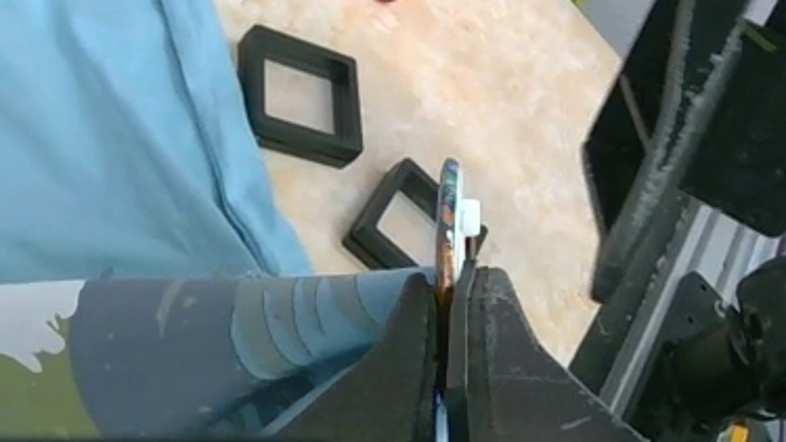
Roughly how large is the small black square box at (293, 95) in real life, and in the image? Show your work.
Physical span ≈ 7.4 cm
Opposite edges: (239, 80), (359, 113)
Span in the image = √((359 - 239)² + (113 - 80)²) = 124 px
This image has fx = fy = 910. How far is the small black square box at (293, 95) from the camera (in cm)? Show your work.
Distance = focal length · physical span / span in the image = 910 · 7.4 / 124 = 54.3 cm
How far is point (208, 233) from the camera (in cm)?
45.8
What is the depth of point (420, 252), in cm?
53.6
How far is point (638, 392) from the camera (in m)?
0.589
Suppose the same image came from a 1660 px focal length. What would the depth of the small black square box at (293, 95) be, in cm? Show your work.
Distance = focal length · physical span / span in the image = 1660 · 7.4 / 124 = 99.1 cm
